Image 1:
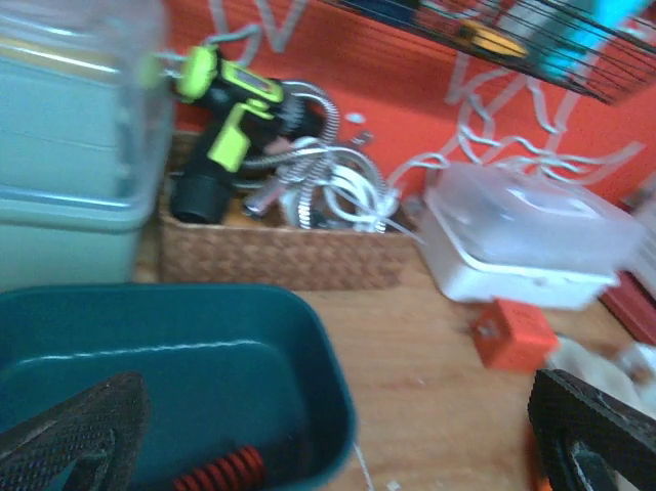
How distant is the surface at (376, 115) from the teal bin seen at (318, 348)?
Roughly 34.2cm in a straight line.

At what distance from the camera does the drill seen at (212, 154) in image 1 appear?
Maybe 35.9cm.

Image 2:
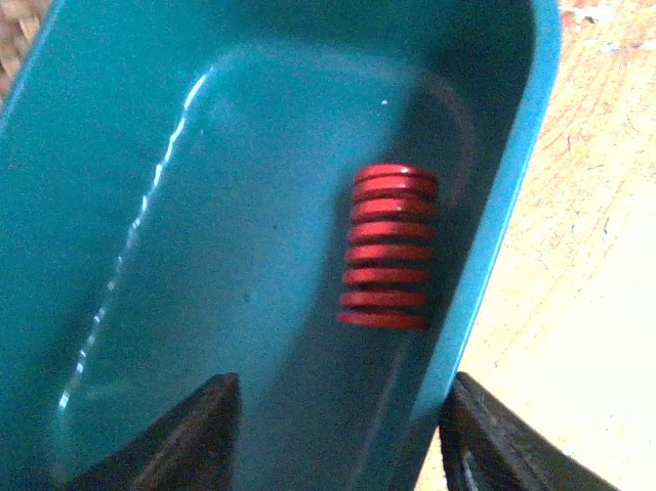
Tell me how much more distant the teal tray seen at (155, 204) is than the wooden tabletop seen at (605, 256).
Estimated 5.1cm.

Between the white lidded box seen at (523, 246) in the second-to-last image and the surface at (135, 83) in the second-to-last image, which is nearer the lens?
The surface at (135, 83) in the second-to-last image, it seems.

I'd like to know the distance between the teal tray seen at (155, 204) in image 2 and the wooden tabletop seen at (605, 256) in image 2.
I'd say 18.4cm.

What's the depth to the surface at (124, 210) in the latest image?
The camera is 17.6cm from the surface at (124, 210) in the latest image.

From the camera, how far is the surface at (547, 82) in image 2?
About 8.8cm.

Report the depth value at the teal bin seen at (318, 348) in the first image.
The teal bin seen at (318, 348) in the first image sits about 31.8cm away.

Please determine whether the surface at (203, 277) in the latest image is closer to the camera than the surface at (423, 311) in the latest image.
no

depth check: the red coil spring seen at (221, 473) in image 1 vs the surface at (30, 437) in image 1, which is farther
The red coil spring seen at (221, 473) in image 1, by depth.

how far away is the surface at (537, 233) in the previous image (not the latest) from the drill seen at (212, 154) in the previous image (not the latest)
Roughly 36.8cm.

